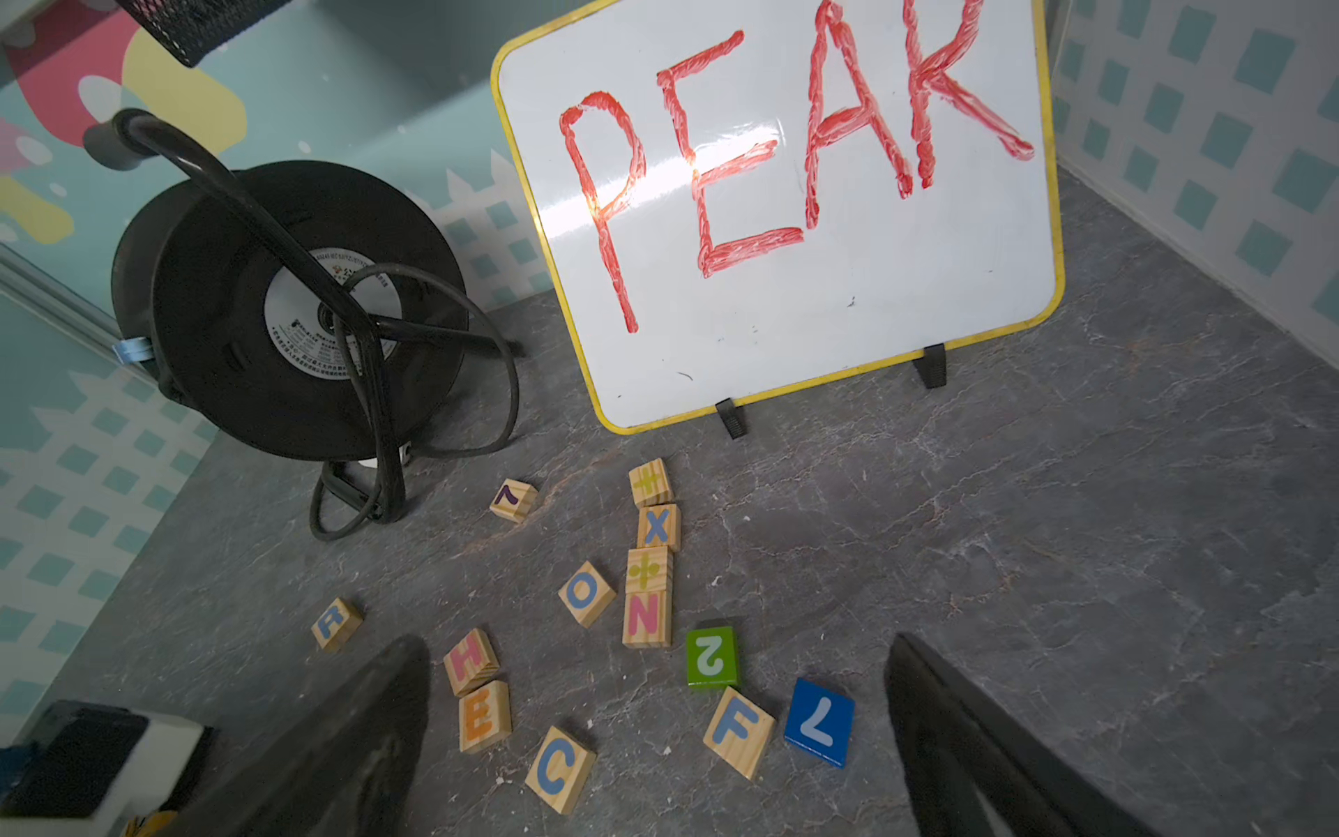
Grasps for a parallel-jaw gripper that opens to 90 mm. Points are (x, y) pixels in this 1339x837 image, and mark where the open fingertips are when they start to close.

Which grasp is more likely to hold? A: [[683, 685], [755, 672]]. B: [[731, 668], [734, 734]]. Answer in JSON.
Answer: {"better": "A", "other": "too_narrow"}

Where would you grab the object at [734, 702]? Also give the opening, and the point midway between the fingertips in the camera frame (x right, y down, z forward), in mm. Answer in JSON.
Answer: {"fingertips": [[724, 621], [741, 796]], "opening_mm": 84, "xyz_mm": [44, 161, 275]}

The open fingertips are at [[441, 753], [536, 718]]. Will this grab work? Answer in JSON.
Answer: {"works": true}

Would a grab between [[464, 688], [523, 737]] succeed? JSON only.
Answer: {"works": false, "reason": "blocked"}

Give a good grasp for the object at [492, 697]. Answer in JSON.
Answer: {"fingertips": [[454, 734], [523, 701]]}

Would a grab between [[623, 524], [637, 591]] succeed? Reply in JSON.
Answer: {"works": false, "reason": "misses"}

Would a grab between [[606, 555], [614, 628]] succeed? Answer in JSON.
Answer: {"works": false, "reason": "slips"}

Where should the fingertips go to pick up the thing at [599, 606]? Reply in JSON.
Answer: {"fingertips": [[564, 626], [616, 568]]}

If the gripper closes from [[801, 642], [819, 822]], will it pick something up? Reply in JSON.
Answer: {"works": true}

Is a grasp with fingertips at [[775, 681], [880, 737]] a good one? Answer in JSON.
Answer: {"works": true}

